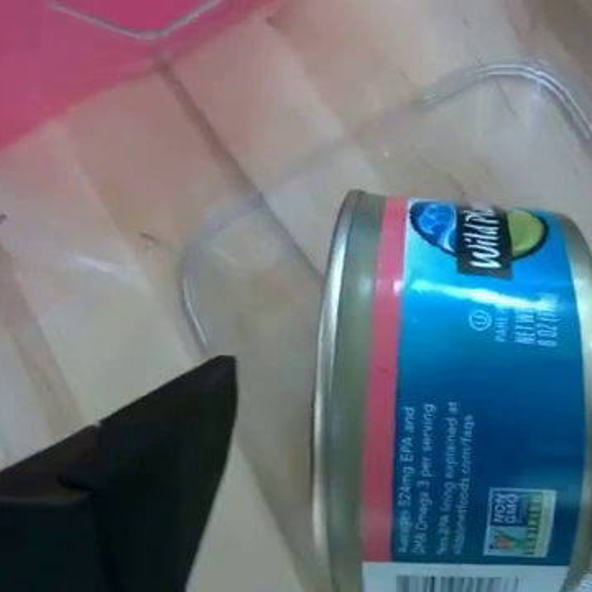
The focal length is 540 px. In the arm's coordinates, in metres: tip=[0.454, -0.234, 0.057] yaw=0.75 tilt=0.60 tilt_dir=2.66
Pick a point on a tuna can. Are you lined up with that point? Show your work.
Tuna can: at (464, 387)
Going straight down, the gripper lands at: (405, 381)
Gap right in the image ≈ 0.013 m
Gap up in the image ≈ -0.001 m
Image right, in the arm's axes = (cos(yaw), sin(yaw)) = (cos(0.75), sin(0.75)) = (0.732, 0.682)
Image up, in the arm's axes = (-sin(yaw), cos(yaw)) = (-0.682, 0.732)
Move = gap right × image right + gap up × image up = 0.013 × (0.732, 0.682) + (-0.001) × (-0.682, 0.732) = (0.010, 0.008) m
New position = tip + move = (0.454, -0.234) + (0.010, 0.008) = (0.464, -0.226) m
Length of the move = √(0.010² + 0.008²) = 0.013 m
Lined up (within 0.02 m)? 0.013 < 0.02, so yes
